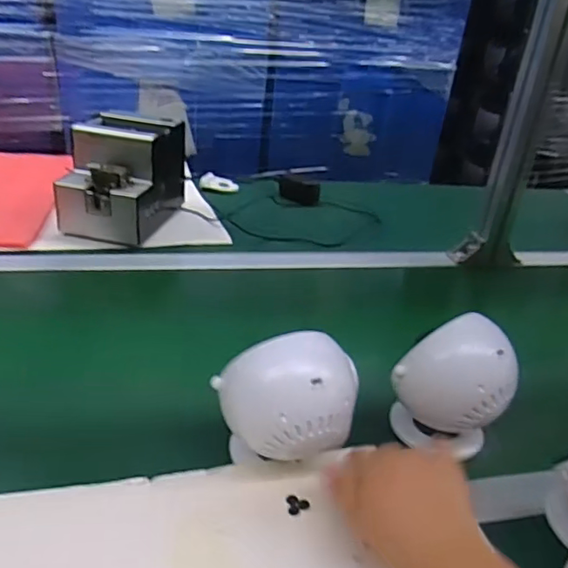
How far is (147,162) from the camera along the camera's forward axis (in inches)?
31.91

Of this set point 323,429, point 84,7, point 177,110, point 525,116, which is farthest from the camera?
point 177,110

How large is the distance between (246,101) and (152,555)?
3.174 feet

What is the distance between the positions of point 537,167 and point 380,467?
137.3cm

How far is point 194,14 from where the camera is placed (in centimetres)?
108.6

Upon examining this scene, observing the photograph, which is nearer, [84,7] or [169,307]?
[84,7]

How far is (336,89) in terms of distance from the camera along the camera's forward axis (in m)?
1.238

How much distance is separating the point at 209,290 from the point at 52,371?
39.3 centimetres

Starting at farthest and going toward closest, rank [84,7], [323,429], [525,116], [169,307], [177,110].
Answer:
[169,307], [177,110], [84,7], [525,116], [323,429]

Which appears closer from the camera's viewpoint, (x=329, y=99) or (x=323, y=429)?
(x=323, y=429)

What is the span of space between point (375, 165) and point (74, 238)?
734mm

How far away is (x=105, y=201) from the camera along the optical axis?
31.51 inches

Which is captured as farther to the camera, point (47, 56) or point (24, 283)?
point (24, 283)

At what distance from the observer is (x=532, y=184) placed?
1.549m

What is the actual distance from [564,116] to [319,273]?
0.761 metres

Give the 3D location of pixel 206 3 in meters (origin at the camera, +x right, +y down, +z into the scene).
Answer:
(-0.144, -0.523, 1.074)

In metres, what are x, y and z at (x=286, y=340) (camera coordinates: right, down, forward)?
(0.002, 0.044, 0.453)

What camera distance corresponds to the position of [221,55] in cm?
112.6

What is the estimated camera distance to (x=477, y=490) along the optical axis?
1.758 ft

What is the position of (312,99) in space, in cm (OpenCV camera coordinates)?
(6.1, -39.5, 123.5)

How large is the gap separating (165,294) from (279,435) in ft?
3.064

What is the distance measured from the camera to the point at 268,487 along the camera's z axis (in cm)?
46.0

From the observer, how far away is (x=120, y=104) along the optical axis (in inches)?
44.99
